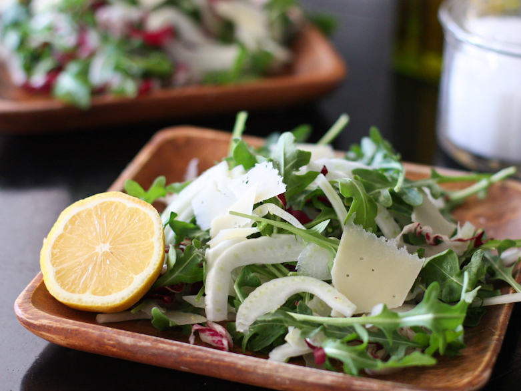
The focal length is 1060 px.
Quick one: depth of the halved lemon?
0.465 m
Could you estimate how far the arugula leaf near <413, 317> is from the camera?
0.437 m
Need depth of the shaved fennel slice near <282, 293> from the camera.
0.457 m
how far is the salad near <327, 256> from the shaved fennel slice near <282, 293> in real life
0.027 m
